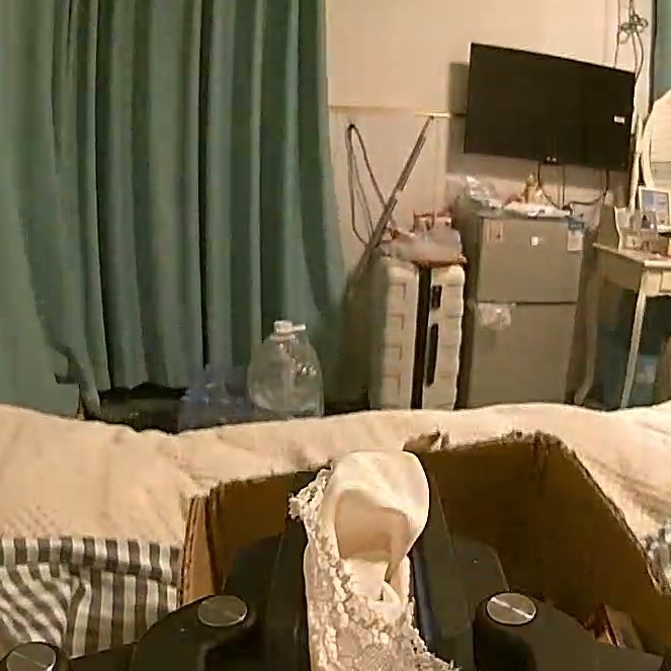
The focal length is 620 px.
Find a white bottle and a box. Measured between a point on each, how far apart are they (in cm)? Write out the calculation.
White bottle: pixel (283, 372), depth ≈ 188.2 cm
Box: pixel (520, 496), depth ≈ 44.8 cm
Difference in the image plane ≈ 34.9 cm
Depth difference = 188.2 − 44.8 = 143.4 cm
Total distance = √(difference in the image plane² + depth difference²) = √(34.9² + 143.4²) = 147.6 cm
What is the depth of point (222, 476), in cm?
61.3
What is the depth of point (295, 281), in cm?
233.0
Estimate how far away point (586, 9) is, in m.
2.174
